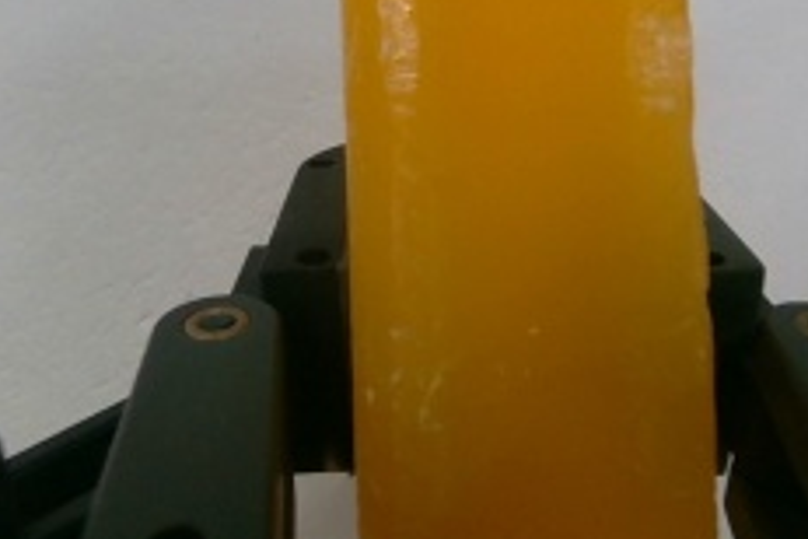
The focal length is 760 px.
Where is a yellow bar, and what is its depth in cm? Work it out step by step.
Location: (529, 257)
Endpoints: (349, 232), (699, 221)
Size in the image = √((699 − 349)² + (232 − 221)²) = 350 px
True size ≈ 3.4 cm
Depth = focal length × true size / size in the image = 760 × 3.4 / 350 = 7.4 cm
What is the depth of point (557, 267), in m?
0.072
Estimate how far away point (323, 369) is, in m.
0.085
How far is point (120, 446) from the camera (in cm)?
6.1
